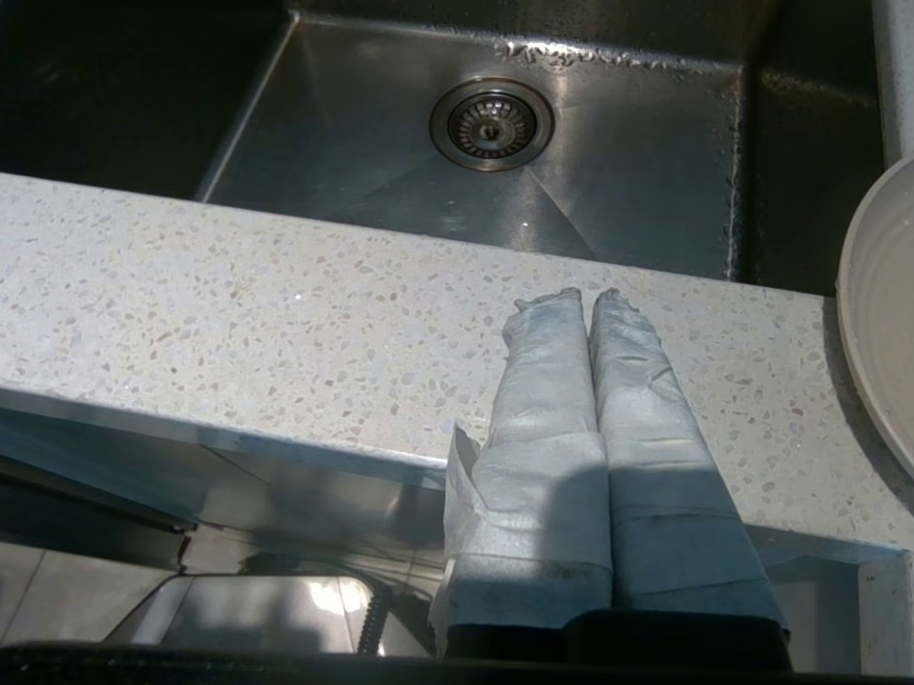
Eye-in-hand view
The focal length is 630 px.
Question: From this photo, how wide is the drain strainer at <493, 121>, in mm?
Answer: Roughly 117 millimeters.

